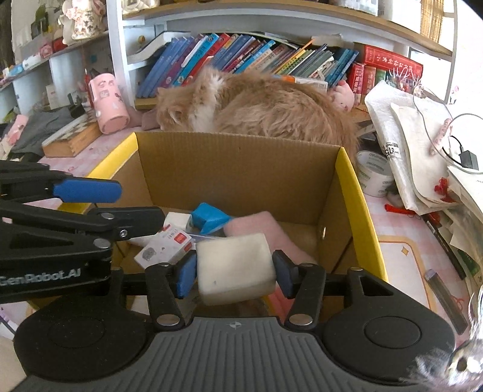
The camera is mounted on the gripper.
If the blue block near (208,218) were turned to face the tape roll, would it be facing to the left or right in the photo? right
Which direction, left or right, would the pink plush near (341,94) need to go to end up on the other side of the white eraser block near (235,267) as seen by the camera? left
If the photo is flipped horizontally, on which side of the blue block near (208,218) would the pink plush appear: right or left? left
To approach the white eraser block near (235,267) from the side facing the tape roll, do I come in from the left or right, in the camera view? right
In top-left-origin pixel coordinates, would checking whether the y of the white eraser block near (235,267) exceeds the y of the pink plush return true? yes
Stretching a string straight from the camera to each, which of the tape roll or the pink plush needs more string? the pink plush
